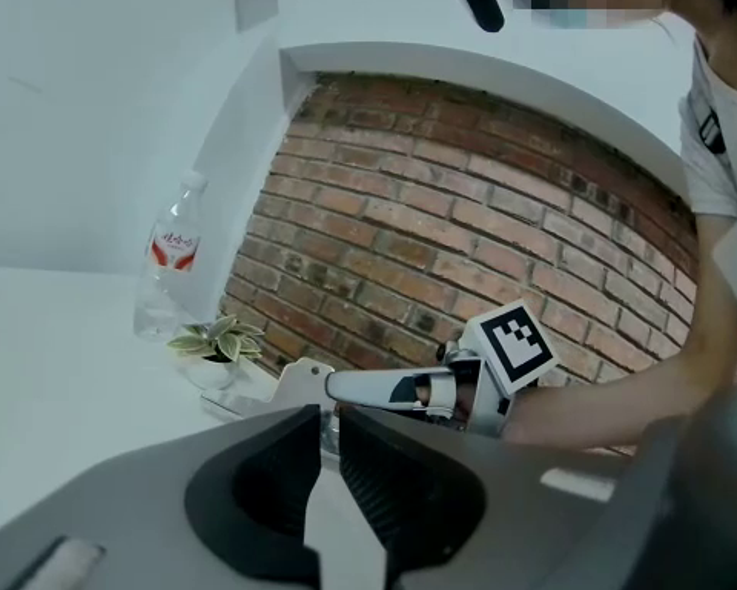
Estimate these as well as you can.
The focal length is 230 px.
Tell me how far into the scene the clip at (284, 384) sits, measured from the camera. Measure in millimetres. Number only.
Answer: 192
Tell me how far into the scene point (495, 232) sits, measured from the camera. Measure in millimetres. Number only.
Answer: 438
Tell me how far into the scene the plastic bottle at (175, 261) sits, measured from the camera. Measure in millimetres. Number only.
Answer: 216
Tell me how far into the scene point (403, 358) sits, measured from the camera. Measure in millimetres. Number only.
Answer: 466
